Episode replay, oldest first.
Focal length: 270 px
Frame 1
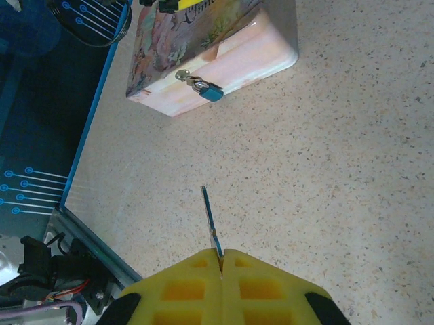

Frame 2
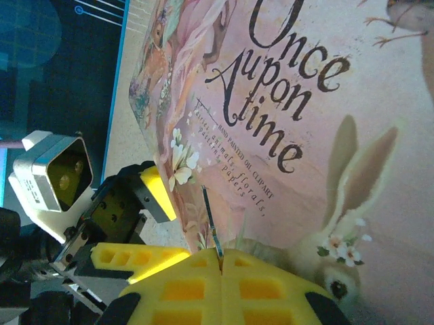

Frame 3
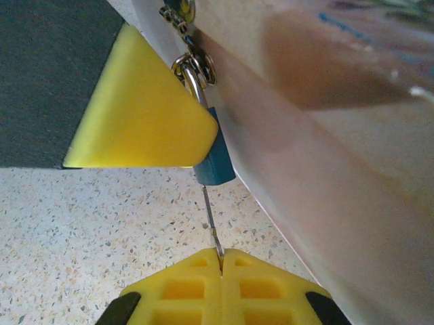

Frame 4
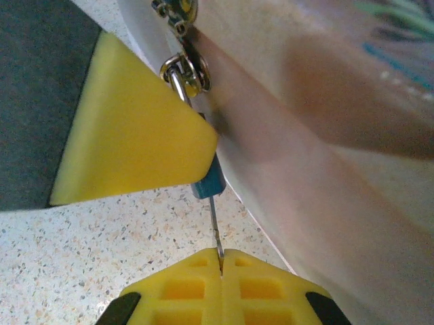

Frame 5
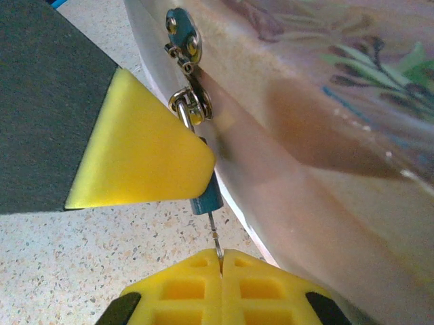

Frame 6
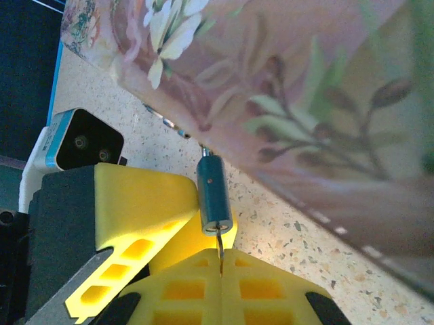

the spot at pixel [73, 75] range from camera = 433 millimeters.
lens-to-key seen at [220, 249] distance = 88 millimeters.
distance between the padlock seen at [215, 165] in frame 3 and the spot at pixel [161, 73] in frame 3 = 37 millimeters.
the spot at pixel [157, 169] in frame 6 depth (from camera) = 227 millimeters.
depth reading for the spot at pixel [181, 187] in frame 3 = 182 millimeters.
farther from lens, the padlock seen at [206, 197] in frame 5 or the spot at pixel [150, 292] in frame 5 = The padlock seen at [206, 197] in frame 5.
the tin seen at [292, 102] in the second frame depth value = 89 millimeters.
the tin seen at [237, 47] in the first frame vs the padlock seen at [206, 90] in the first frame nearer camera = The tin.
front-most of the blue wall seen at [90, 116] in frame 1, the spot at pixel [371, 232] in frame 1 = The spot at pixel [371, 232] in frame 1.
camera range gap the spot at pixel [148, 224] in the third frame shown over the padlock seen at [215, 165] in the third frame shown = 88 millimeters.
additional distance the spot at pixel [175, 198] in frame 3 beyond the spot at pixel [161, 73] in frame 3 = 118 millimeters.
